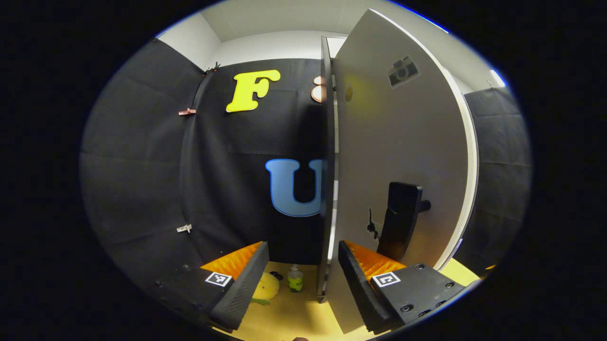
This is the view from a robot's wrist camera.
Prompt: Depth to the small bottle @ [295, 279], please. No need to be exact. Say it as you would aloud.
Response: Forty-five centimetres

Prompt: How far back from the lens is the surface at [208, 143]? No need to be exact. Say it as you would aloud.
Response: Sixty-five centimetres

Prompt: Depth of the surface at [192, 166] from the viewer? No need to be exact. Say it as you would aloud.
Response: Sixty-four centimetres

